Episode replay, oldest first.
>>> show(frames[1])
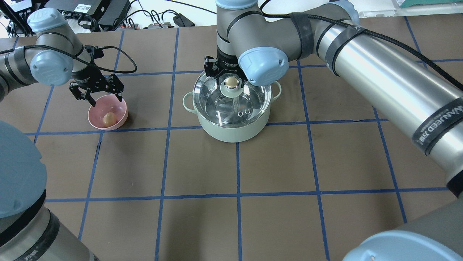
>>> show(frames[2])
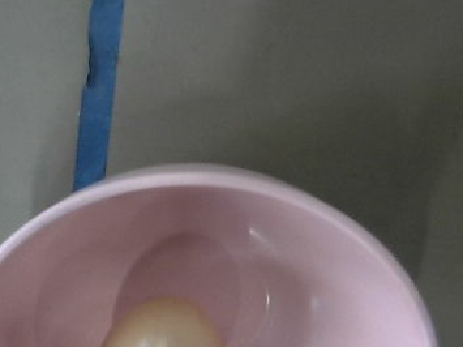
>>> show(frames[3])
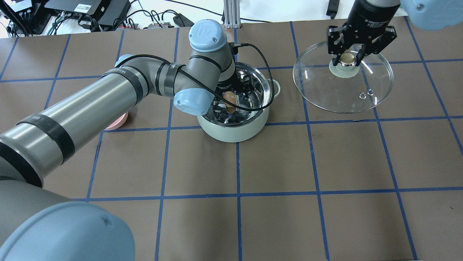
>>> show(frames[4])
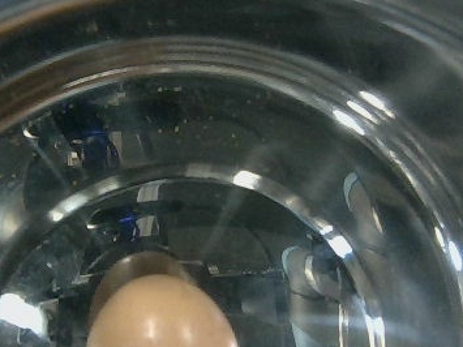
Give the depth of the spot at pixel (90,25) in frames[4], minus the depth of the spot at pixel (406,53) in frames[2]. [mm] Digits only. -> -61
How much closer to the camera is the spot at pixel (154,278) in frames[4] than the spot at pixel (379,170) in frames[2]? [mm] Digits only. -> 45
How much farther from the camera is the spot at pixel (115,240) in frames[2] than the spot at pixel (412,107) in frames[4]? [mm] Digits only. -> 29
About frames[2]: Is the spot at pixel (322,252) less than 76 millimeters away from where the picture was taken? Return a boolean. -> False
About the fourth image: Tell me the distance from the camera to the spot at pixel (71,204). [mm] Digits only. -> 183
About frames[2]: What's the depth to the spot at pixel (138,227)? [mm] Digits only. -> 194
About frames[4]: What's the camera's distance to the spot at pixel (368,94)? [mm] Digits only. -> 169
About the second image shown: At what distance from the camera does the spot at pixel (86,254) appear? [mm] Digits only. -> 193
